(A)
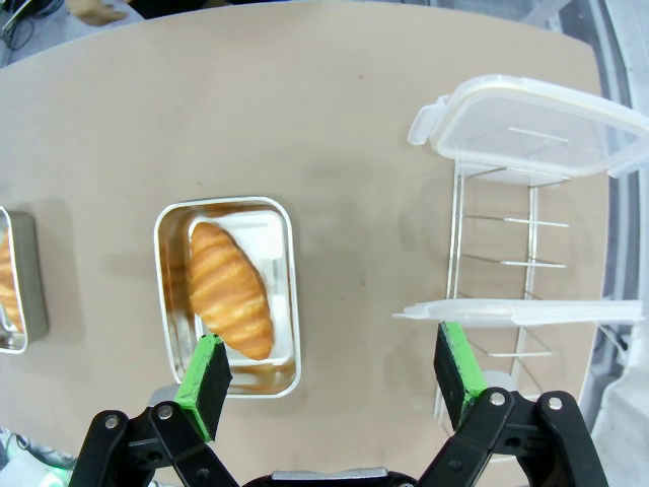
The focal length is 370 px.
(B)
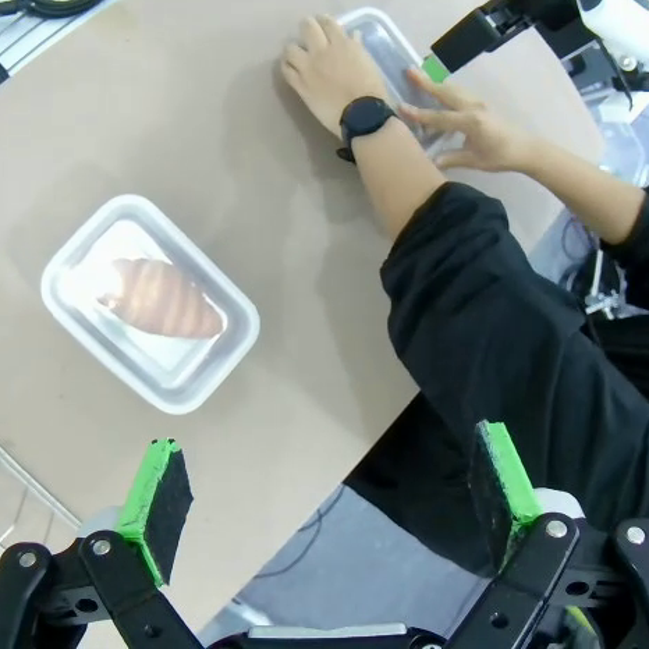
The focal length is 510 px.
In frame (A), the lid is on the right.
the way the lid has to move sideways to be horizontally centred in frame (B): right.
